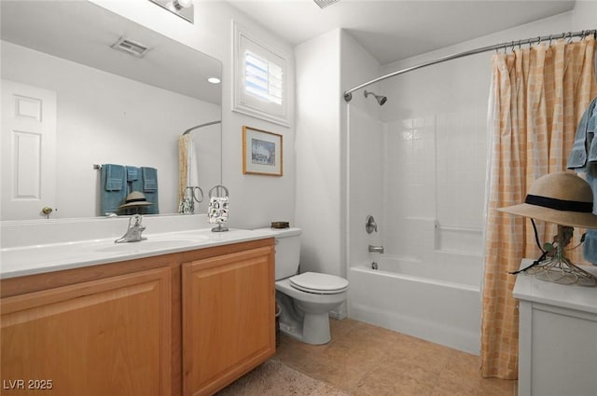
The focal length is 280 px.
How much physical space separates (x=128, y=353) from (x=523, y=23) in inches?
142

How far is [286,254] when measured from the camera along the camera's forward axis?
2.25 metres

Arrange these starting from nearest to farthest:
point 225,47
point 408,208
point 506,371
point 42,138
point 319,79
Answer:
point 42,138 < point 506,371 < point 225,47 < point 319,79 < point 408,208

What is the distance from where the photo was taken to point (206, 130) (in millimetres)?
2023

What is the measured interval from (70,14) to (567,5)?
3362 millimetres

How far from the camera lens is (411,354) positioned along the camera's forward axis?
191 cm

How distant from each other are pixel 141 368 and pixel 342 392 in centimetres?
104

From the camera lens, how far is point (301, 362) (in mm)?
1831

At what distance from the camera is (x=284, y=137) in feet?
8.80

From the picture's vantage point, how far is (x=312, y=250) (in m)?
2.66

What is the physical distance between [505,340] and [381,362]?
72 centimetres

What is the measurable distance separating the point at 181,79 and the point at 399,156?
2.31 m

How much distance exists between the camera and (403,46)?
9.30 ft

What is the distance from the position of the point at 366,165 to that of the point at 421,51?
133 cm

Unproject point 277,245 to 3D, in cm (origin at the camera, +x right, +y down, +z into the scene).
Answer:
(-16, 37, 217)

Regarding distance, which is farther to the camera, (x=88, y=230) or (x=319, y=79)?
(x=319, y=79)

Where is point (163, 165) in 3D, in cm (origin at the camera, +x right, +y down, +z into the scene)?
(-85, -21, 179)

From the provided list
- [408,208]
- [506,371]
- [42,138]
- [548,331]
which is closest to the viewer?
[548,331]

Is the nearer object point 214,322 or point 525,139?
point 214,322

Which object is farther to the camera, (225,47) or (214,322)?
(225,47)

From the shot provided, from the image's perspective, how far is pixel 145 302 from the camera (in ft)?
3.75

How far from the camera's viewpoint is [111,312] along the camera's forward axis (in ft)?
3.45

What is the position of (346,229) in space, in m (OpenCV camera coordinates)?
(0.43, 0.29, 2.56)
